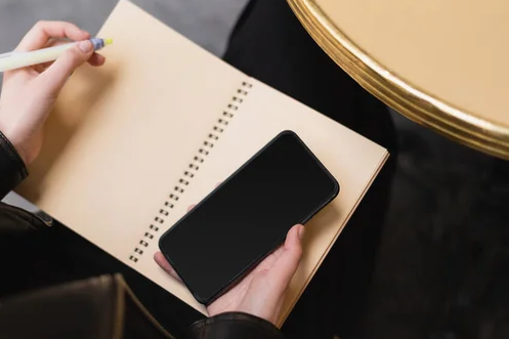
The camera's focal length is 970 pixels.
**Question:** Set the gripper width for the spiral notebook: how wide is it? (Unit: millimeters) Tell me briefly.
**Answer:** The spiral notebook is roughly 295 millimetres across.

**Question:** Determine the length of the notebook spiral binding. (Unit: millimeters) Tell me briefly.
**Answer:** The longest visible dimension of the notebook spiral binding is 186 millimetres.

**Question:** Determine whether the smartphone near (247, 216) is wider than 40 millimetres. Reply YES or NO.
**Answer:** YES.

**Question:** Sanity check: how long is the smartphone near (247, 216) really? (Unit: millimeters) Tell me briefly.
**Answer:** In the real world, the longest dimension of the smartphone near (247, 216) is about 151 millimetres.

